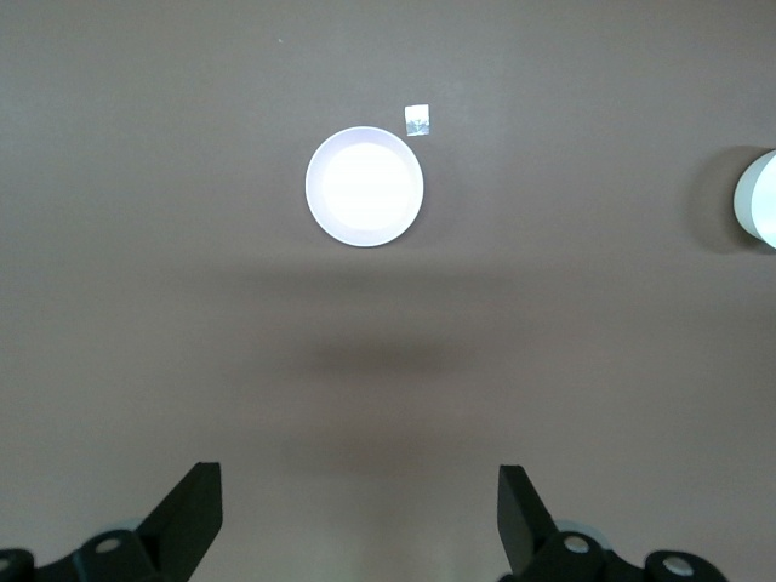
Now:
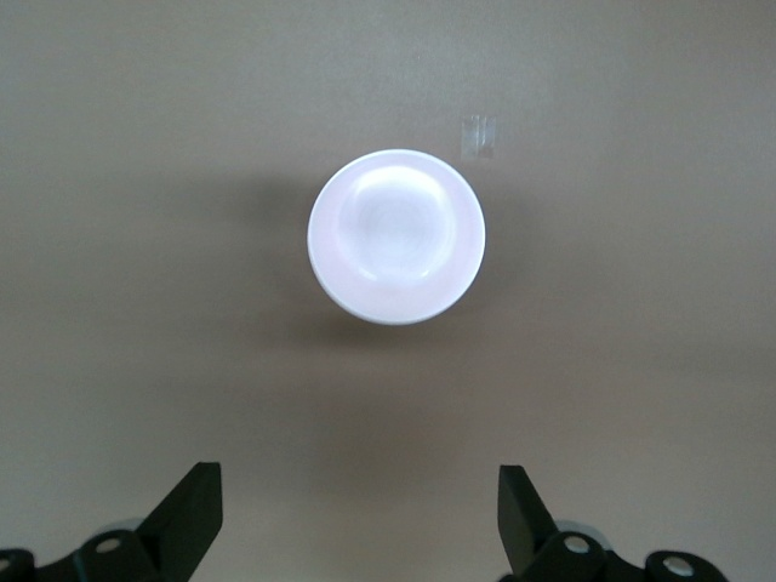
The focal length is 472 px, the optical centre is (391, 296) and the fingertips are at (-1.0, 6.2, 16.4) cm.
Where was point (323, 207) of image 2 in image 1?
[313, 169]
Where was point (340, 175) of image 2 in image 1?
[323, 147]
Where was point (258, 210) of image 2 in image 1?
[271, 176]
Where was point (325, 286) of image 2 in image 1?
[319, 222]
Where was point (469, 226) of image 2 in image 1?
[414, 175]
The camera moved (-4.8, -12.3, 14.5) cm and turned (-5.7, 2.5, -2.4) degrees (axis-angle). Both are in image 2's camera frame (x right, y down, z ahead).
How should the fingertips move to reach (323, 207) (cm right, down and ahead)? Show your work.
Same point in image 1: (313, 169)
Lens distortion: small
Without the rotation = (313, 169) rotated by (5.7, -2.5, 2.4) degrees = (295, 112)
Shift in y = 112 - 207 = -95 px
Pixels from centre = 112 - 296 = -184 px
Depth = (focal length × move down - pixels from centre × move ahead) / shift = (472 × (-12.3) - (-184) × 14.5) / (-95) = (-5805.6 - (-2668)) / (-95) = -3137.6 / (-95) = 33.0 cm
Right of the camera = (x - centre x) × depth / focal length = (323 - 391) × 33.0 / 472 = -4.8 cm
Down from the camera = (y - centre y) × depth / focal length = (207 - 296) × 33.0 / 472 = -6.2 cm
From the fingertips = (right, down, depth) - fingertips = (-4.8, -6.2, 33.0) - (-1.0, 6.2, 16.4) = (-3.8, -12.4, 16.6) cm
Would the fingertips close on that exact spot? no
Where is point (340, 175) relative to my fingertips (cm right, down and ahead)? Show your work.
Same point in image 1: (323, 147)
Lens distortion: small
Without the rotation = (323, 147) rotated by (5.7, -2.5, 2.4) degrees = (306, 89)
Shift in y = 89 - 175 = -86 px
Pixels from centre = 89 - 296 = -207 px
Depth = (focal length × move down - pixels from centre × move ahead) / shift = (472 × (-12.3) - (-207) × 14.5) / (-86) = (-5805.6 - (-3001.5)) / (-86) = -2804.1 / (-86) = 32.6 cm
Right of the camera = (x - centre x) × depth / focal length = (340 - 391) × 32.6 / 472 = -3.5 cm
Down from the camera = (y - centre y) × depth / focal length = (175 - 296) × 32.6 / 472 = -8.4 cm
From the fingertips = (right, down, depth) - fingertips = (-3.5, -8.4, 32.6) - (-1.0, 6.2, 16.4) = (-2.5, -14.6, 16.2) cm
Would the fingertips close on that exact spot? no
